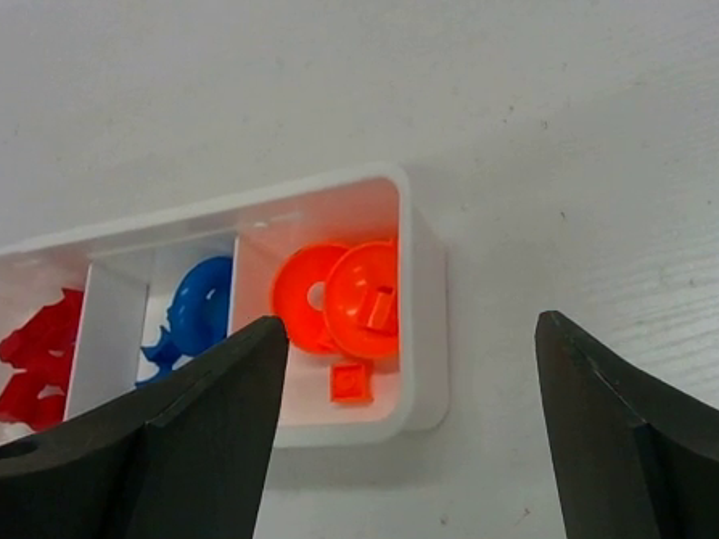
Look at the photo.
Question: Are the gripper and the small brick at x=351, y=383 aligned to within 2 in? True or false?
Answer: false

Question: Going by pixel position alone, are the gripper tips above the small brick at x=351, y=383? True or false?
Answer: true

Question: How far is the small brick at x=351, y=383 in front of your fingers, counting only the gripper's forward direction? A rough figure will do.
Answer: 4 cm

